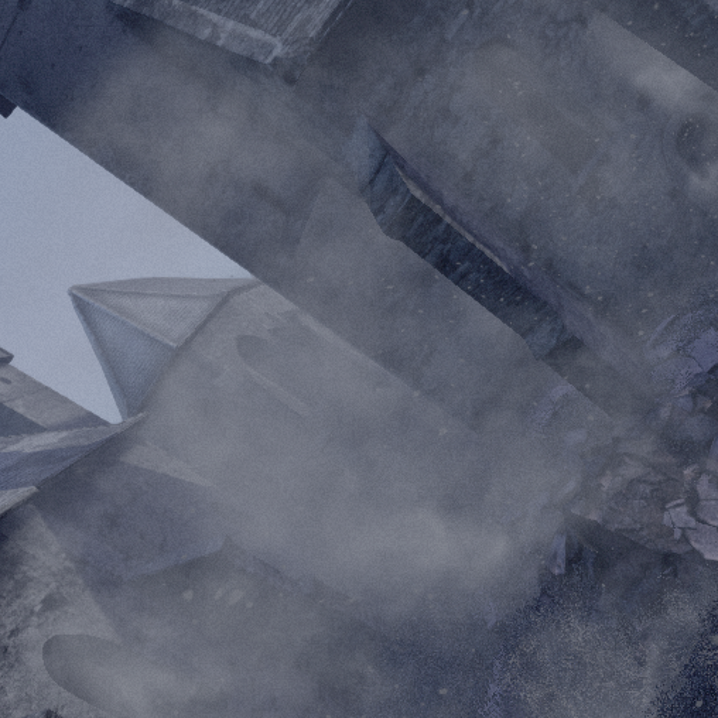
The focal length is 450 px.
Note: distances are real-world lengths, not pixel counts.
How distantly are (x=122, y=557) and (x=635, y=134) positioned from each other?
11.6 m

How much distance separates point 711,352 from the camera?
6.12 meters

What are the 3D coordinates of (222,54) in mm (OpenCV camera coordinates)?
(-2076, -4695, 7041)

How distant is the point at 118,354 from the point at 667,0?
16370mm

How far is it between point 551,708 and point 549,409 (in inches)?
206

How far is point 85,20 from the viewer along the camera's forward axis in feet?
27.5

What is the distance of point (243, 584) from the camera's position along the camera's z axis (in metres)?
8.32

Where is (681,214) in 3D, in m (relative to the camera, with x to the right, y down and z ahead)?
(5.60, -2.51, 7.45)

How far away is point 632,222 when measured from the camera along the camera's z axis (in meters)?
7.36

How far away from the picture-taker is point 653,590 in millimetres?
4841

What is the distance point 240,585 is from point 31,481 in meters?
4.64

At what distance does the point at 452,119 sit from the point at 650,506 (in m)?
6.04

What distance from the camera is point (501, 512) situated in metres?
8.06

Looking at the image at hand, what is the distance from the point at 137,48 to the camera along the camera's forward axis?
8.51 meters

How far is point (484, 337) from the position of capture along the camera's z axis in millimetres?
9655

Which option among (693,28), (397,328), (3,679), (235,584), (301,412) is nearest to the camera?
(3,679)

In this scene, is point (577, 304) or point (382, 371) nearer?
point (577, 304)

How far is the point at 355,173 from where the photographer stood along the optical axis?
21.7 feet

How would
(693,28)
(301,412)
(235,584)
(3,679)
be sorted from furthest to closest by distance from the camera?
(301,412) → (235,584) → (693,28) → (3,679)

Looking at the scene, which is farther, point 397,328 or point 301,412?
point 301,412

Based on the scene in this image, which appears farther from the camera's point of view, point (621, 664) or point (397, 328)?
point (397, 328)

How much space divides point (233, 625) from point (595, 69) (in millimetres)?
11349

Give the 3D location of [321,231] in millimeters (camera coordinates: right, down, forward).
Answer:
(-726, -2581, 9123)
